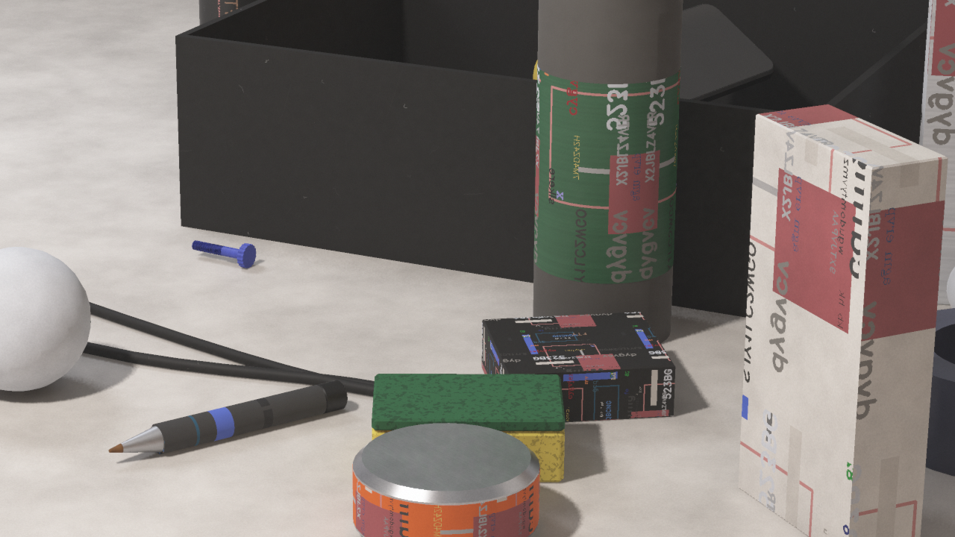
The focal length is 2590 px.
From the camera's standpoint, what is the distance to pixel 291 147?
1540mm

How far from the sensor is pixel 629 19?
1.33 metres

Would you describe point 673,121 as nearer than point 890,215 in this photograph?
No

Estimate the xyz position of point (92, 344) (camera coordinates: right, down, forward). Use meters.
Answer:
(-0.205, 0.041, 1.383)

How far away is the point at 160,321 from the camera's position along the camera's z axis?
1434mm

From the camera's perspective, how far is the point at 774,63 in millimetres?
1713

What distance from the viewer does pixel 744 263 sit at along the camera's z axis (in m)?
1.44

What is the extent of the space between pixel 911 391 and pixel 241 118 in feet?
1.79

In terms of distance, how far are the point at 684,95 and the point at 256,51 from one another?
0.27 metres

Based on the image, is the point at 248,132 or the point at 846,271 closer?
the point at 846,271

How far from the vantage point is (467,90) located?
147.9 centimetres

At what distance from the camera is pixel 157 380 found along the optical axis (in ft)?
4.44

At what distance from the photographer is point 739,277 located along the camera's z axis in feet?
4.74

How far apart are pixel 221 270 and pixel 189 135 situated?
10.0 cm

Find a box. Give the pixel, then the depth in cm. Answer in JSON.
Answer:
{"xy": [840, 323], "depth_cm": 113.1}

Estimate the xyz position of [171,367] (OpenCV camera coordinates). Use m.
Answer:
(-0.161, 0.052, 1.364)

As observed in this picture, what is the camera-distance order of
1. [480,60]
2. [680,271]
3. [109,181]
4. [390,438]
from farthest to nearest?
1. [480,60]
2. [109,181]
3. [680,271]
4. [390,438]

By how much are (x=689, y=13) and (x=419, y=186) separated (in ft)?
0.82

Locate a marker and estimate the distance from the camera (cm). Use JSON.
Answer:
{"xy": [237, 419], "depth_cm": 127.6}
